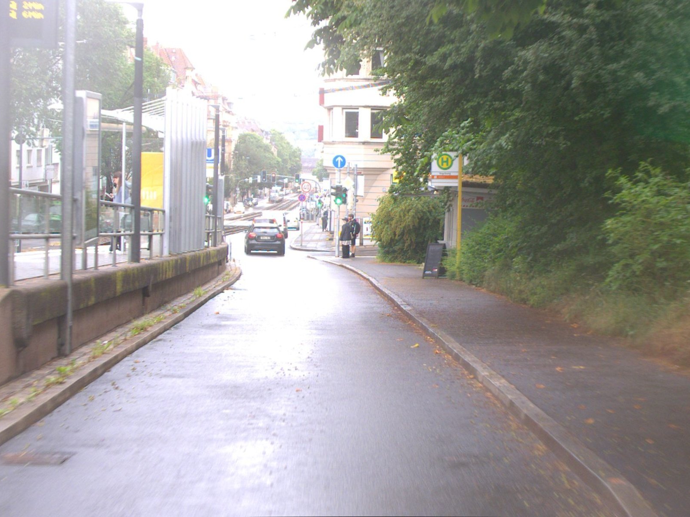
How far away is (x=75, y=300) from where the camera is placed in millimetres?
15182

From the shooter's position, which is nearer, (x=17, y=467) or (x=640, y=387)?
(x=17, y=467)

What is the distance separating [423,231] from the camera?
54.9 m

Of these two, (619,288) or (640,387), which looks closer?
(640,387)

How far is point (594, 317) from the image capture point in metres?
21.5

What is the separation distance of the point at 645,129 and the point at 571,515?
13105mm

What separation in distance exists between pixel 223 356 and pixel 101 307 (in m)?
1.58

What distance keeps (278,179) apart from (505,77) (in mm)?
55185

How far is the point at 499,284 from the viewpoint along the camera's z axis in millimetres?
32763

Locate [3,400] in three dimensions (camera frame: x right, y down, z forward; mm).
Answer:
(-2696, 1116, 11698)

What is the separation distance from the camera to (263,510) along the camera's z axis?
8.02 meters

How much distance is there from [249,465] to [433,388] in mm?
4701

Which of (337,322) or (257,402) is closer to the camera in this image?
(257,402)

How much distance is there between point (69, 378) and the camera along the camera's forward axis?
13339 mm

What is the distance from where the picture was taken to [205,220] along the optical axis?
111ft

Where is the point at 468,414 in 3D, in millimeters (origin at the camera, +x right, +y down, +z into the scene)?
(1016, 1274, 12125)

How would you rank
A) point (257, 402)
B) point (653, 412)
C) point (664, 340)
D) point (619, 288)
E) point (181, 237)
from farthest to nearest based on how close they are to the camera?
point (181, 237) → point (619, 288) → point (664, 340) → point (257, 402) → point (653, 412)

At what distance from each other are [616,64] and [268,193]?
57.0m

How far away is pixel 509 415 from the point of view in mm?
12023

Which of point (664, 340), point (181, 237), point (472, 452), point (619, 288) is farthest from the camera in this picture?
point (181, 237)

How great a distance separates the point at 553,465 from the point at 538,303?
57.7 feet

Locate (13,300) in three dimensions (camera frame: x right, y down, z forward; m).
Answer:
(-2.82, 0.35, 12.61)

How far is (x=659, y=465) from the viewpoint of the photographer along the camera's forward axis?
8.90 meters
